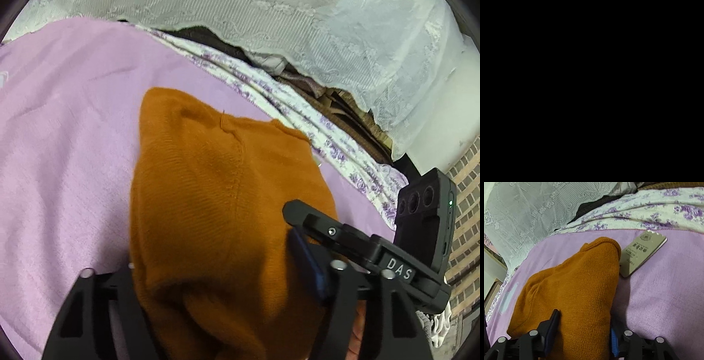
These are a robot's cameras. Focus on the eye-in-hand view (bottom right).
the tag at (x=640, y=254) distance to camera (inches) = 5.5
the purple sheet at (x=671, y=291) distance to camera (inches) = 3.5
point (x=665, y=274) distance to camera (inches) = 4.1
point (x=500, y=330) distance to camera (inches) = 8.9
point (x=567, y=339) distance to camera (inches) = 3.0
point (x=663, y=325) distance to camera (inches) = 2.9
